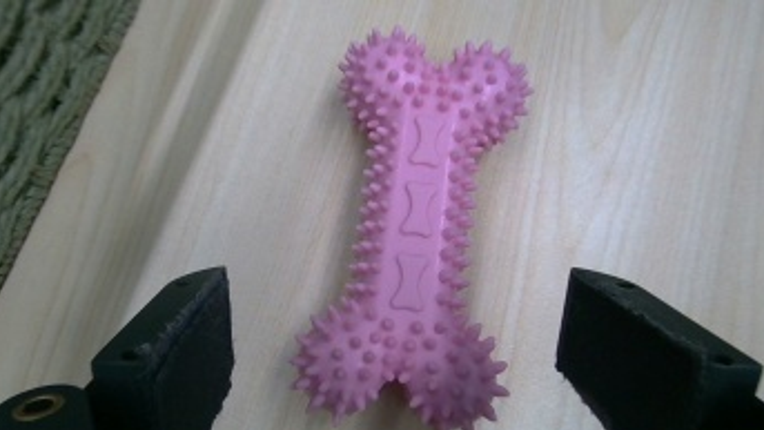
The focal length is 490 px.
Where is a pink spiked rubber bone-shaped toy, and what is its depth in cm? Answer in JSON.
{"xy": [435, 112], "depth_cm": 13.9}
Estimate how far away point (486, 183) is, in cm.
16.4
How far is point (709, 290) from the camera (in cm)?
15.6
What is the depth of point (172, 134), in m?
0.169
